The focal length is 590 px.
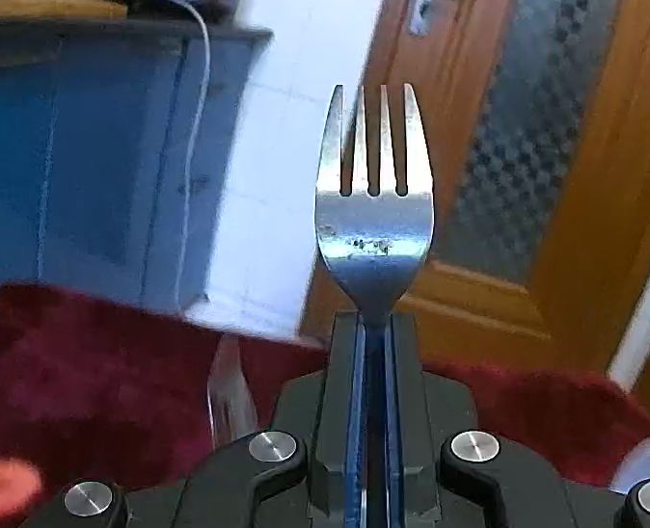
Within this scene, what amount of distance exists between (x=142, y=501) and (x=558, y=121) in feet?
4.68

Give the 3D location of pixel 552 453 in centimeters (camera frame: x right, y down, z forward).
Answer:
(17.5, 15.6, 43.4)

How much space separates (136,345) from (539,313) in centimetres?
127.2

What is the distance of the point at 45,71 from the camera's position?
2.357 ft

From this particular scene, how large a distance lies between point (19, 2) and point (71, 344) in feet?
1.47

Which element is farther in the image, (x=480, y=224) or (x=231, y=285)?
(x=231, y=285)

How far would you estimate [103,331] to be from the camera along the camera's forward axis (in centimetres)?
44.5

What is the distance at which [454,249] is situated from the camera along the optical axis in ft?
4.92

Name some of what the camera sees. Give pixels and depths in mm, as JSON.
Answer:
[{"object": "steel fork", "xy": [375, 223], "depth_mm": 121}]

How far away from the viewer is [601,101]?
50.44 inches

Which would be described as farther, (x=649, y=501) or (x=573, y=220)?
(x=573, y=220)

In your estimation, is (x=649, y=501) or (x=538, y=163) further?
(x=538, y=163)

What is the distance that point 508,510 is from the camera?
6.9cm

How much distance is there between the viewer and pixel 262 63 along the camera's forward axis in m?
1.46

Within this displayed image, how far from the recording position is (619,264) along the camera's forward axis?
1.40 metres

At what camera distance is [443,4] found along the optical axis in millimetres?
1283

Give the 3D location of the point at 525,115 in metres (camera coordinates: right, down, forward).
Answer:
(0.480, -0.351, 1.340)

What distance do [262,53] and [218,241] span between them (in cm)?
53.7
